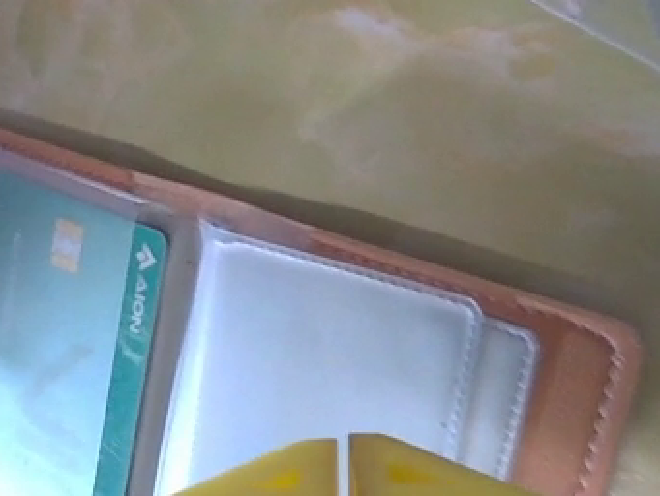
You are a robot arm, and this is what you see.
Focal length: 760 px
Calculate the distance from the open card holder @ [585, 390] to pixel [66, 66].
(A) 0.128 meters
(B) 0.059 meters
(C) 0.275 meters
A
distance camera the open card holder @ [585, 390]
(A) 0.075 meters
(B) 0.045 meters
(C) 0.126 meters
C
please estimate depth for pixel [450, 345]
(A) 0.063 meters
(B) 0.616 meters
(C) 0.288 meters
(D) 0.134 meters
D
